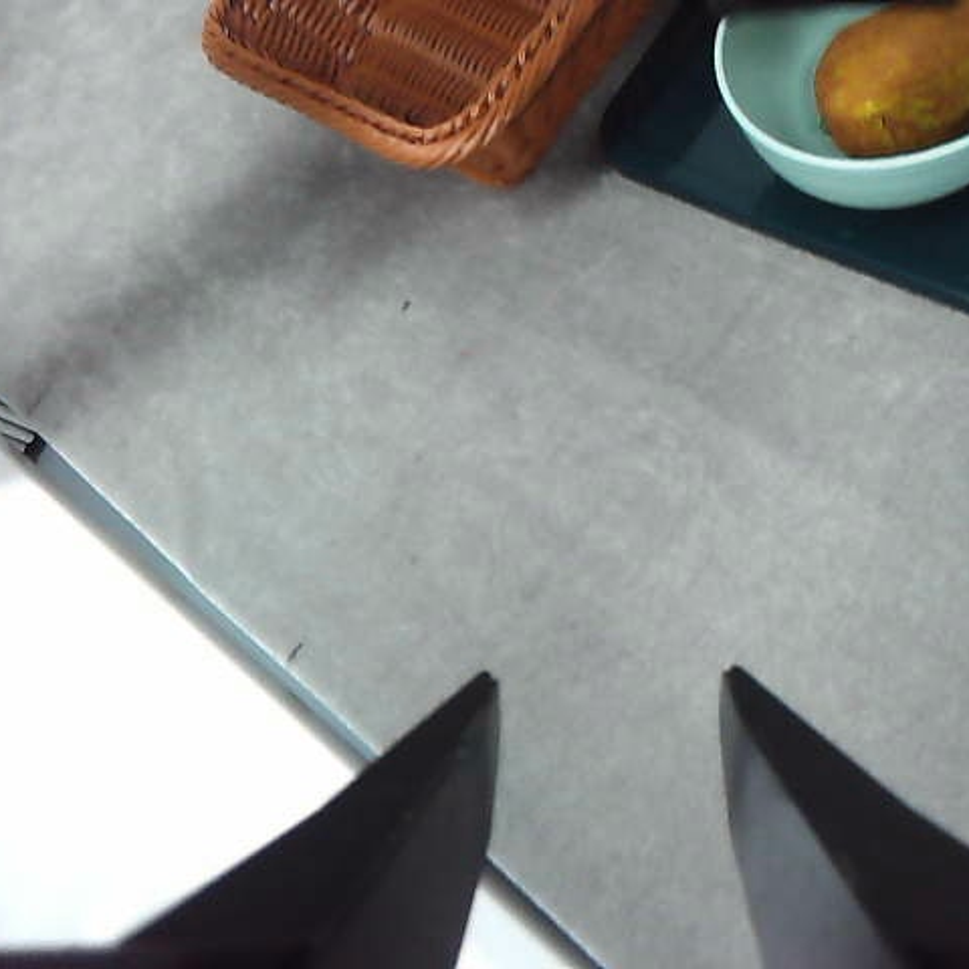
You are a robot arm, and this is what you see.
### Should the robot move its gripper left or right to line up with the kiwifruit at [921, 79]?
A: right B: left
A

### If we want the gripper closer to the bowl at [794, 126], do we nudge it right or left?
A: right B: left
A

